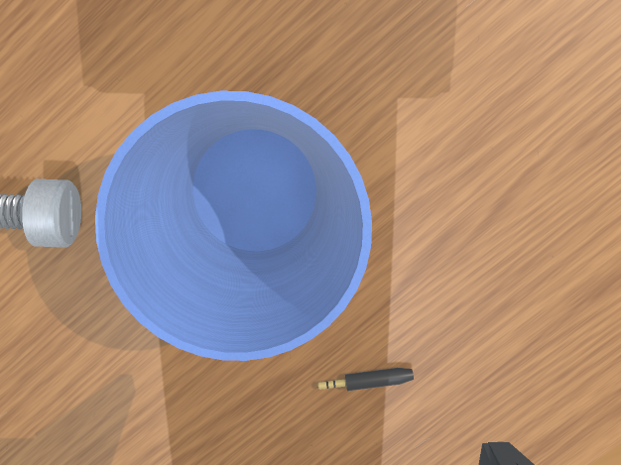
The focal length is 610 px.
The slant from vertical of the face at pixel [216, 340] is 9°.
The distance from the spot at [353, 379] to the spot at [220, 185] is 0.115 m.
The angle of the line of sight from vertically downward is 13°.
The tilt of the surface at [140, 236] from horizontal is 81°.
